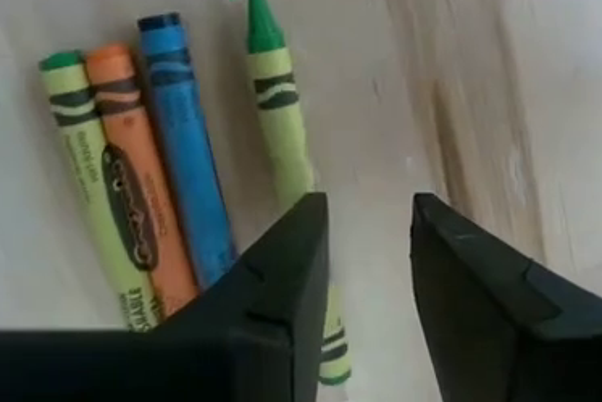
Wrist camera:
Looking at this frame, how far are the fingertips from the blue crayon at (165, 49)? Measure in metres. 0.055 m
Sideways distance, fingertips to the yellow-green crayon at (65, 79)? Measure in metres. left by 0.060 m
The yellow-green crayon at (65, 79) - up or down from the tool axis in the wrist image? up
